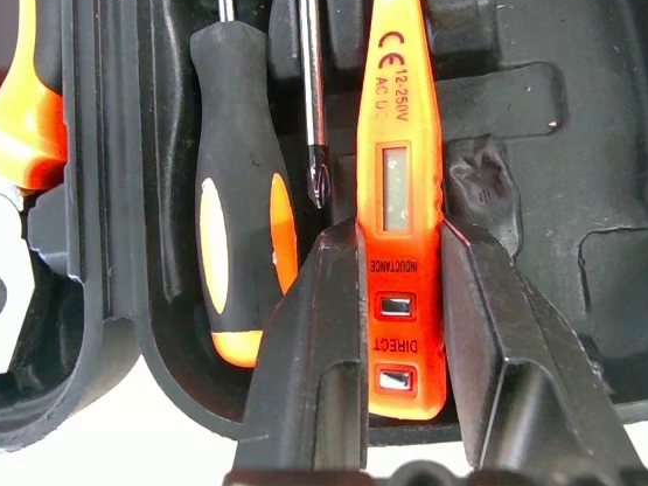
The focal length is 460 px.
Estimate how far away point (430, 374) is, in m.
0.090
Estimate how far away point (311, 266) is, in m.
0.081
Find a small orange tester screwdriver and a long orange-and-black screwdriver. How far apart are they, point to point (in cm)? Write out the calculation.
Small orange tester screwdriver: pixel (397, 148), depth ≈ 9.5 cm
Long orange-and-black screwdriver: pixel (239, 242), depth ≈ 10.2 cm
Offset across the image ≈ 3.9 cm
Depth offset = 10.2 − 9.5 = 0.7 cm
Distance = √(offset across the image² + depth offset²) = √(3.9² + 0.7²) = 4.0 cm
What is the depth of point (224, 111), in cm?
10.8
